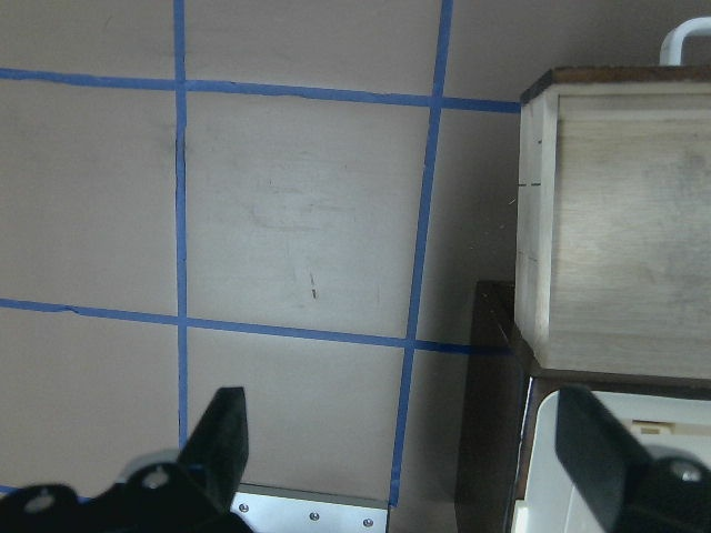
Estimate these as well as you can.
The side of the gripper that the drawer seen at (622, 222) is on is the right.
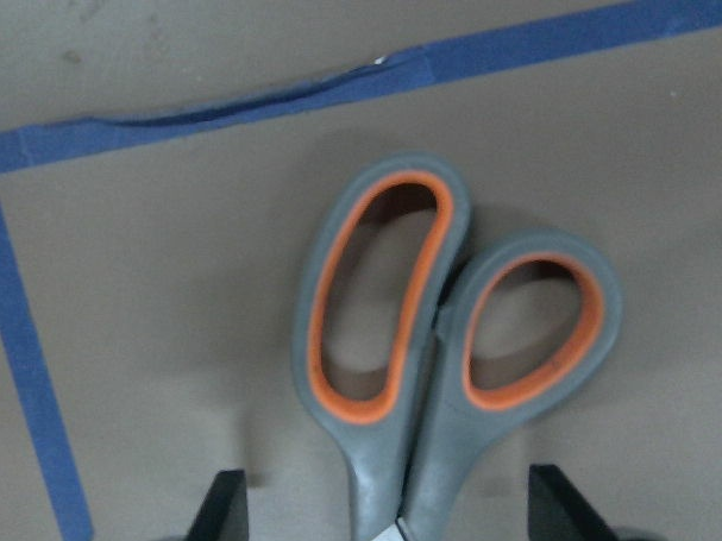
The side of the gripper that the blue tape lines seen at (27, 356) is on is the left.
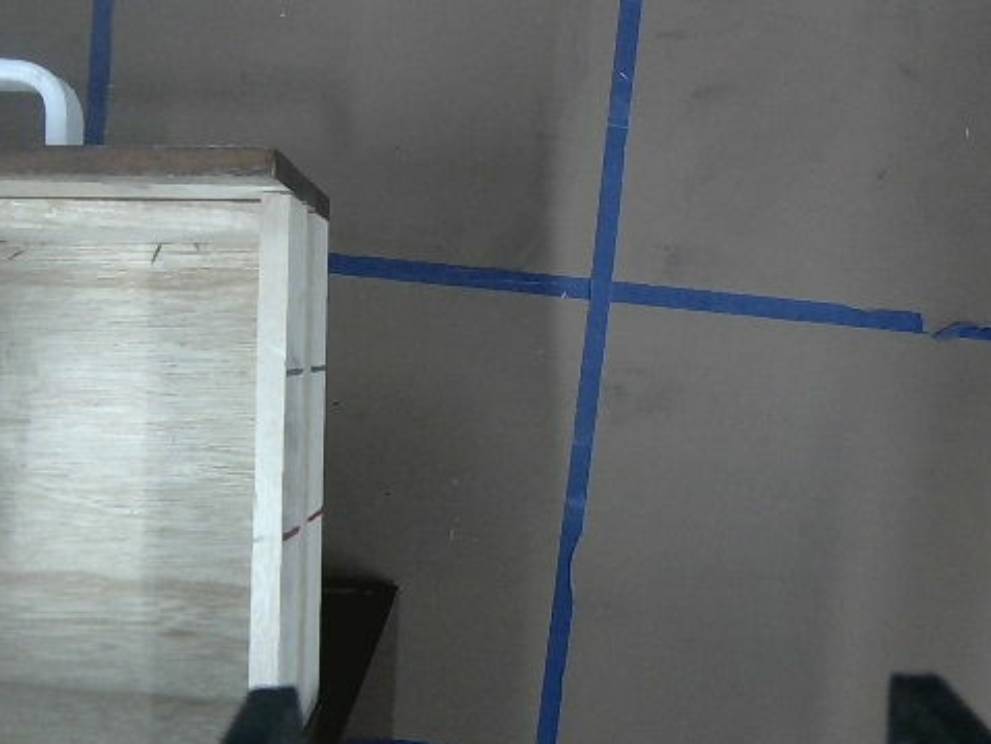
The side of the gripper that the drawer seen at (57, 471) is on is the left.
